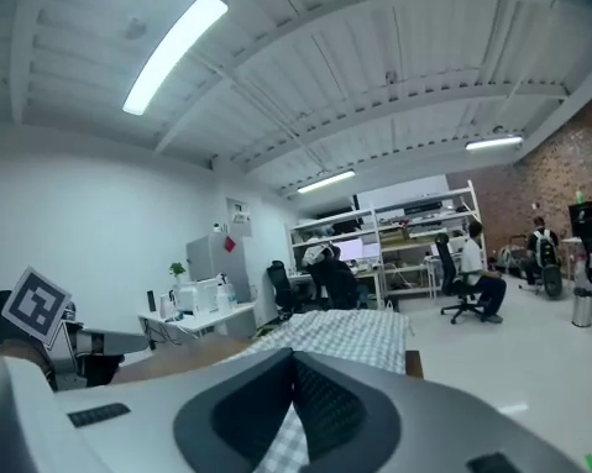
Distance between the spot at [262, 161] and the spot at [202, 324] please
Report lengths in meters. The actual distance between the spot at [262, 161] and the spot at [202, 324] is close to 2.664 m.
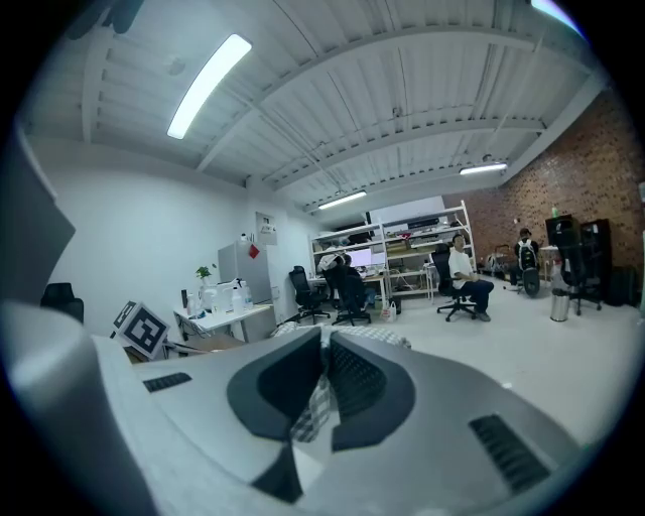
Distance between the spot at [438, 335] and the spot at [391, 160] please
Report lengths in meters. The actual distance between the spot at [438, 335] and the spot at [391, 160] is close to 3.010 m.
